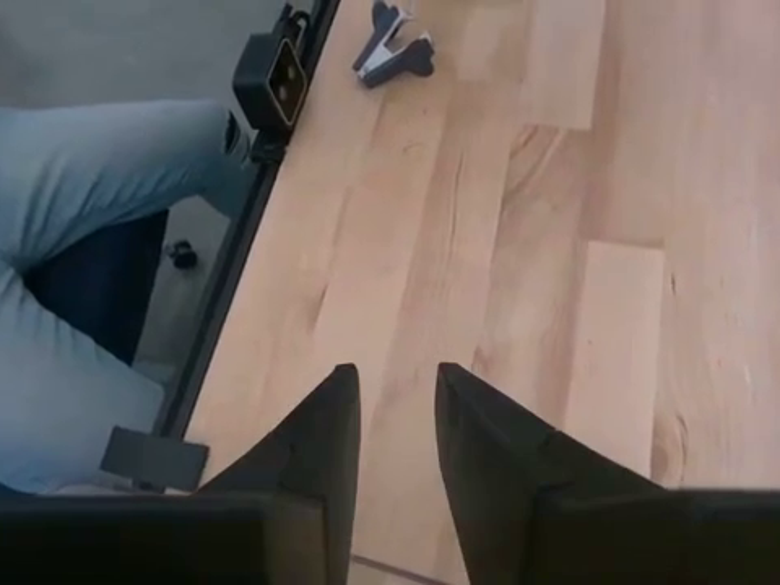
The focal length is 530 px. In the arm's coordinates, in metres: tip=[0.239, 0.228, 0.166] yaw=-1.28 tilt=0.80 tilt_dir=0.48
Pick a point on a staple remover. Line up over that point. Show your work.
Staple remover: at (394, 47)
Spot straight below the gripper: (437, 472)
Offset right in the image ≈ -0.011 m
Offset up in the image ≈ 0.279 m
Image right, in the arm's axes = (cos(yaw), sin(yaw)) = (cos(-1.28), sin(-1.28)) = (0.287, -0.958)
Image up, in the arm's axes = (-sin(yaw), cos(yaw)) = (0.958, 0.287)
Move = offset right × image right + offset up × image up = -0.011 × (0.287, -0.958) + 0.279 × (0.958, 0.287) = (0.264, 0.091) m
Goal = tip + move = (0.239, 0.228) + (0.264, 0.091) = (0.503, 0.319) m
Distance to move = √(0.264² + 0.091²) = 0.279 m
Already lined up (within 0.02 m)? 0.279 ≥ 0.02, so no
